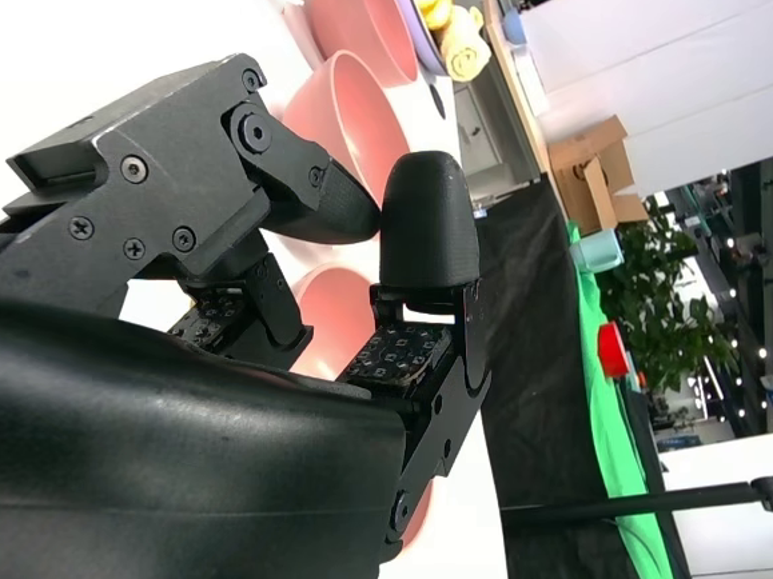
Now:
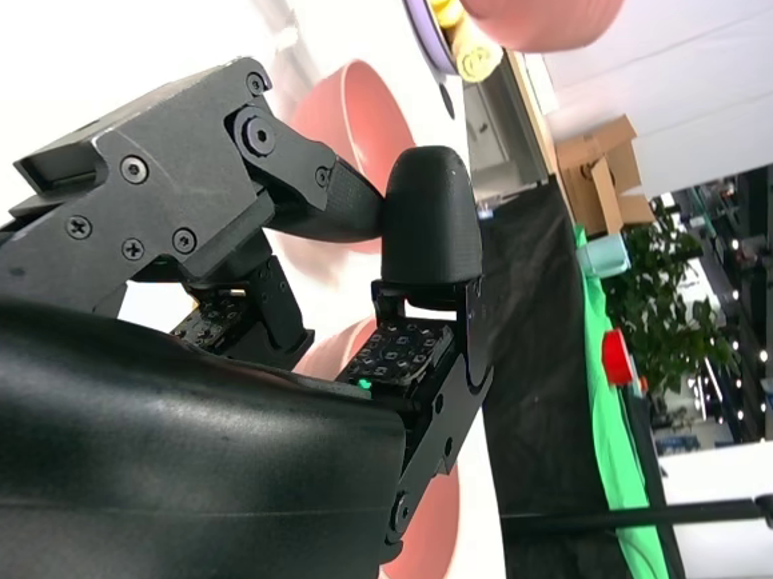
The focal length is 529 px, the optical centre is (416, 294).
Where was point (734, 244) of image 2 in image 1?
[730, 243]
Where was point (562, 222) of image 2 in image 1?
[555, 219]
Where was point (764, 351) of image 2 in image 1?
[763, 348]
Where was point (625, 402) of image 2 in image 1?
[623, 396]
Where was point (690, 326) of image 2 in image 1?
[688, 324]
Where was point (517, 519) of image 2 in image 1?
[517, 511]
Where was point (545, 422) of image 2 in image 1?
[543, 415]
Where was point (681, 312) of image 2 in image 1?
[678, 311]
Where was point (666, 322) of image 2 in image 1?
[664, 320]
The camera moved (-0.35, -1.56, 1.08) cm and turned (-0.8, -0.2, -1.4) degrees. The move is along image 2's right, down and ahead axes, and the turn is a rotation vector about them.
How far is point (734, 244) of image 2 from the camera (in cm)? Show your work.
Match in image 1: (730, 243)
Lens distortion: small
Without the rotation = (730, 243) rotated by (0.8, 0.2, 1.4) degrees = (734, 243)
Parallax in y = 243 - 244 = -1 px, too small to triangulate
Depth by eye: about 463.6 cm
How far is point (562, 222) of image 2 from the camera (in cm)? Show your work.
Match in image 1: (555, 219)
Lens distortion: small
Without the rotation = (555, 219) rotated by (0.8, 0.2, 1.4) degrees = (559, 215)
Parallax in y = 215 - 222 = -7 px, too small to triangulate
Depth by eye: about 106.6 cm
